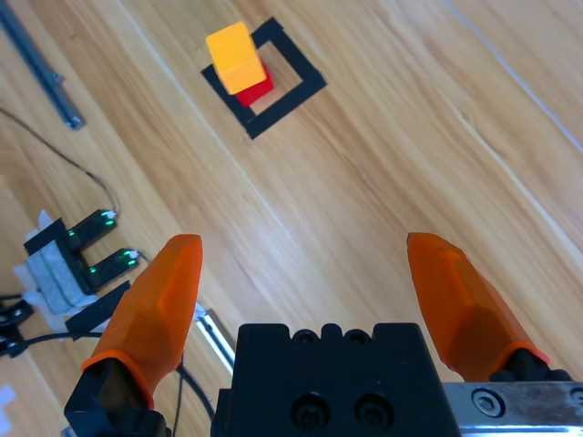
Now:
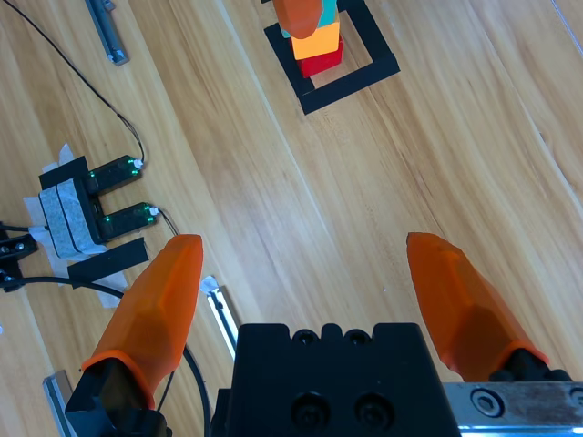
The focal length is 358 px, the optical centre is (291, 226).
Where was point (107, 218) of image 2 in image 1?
[93, 270]
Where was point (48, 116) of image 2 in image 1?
[22, 189]
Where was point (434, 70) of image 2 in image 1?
[357, 77]
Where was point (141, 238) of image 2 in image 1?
[127, 282]
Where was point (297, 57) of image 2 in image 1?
[231, 93]
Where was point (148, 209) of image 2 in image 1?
[129, 254]
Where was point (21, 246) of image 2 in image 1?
[18, 312]
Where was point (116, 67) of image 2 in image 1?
[75, 132]
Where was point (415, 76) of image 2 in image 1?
[342, 86]
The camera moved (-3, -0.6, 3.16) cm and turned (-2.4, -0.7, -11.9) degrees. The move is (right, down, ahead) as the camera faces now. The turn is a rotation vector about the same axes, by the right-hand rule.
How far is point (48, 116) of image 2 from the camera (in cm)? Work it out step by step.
Same point in image 1: (22, 189)
Lens distortion: small
With the camera's turn undone = (22, 189) rotated by (2.4, 0.7, 11.9) degrees = (41, 120)
Shift in x = 41 - 48 = -7 px, too small to triangulate
Depth by eye ≈ 38.2 cm
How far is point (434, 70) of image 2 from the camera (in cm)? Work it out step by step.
Same point in image 1: (357, 77)
Lens distortion: small
With the camera's turn undone = (357, 77) rotated by (2.4, 0.7, 11.9) degrees = (394, 77)
Shift in x = 394 - 434 = -40 px
Pixels from centre = 394 - 291 = 103 px
Depth = (focal length · move right - pixels from centre · move ahead) / shift = (358 · (-3) - 103 · 3.16) / (-40) = (-1074 - 325.48) / (-40) = -1399.48 / (-40) = 35.0 cm
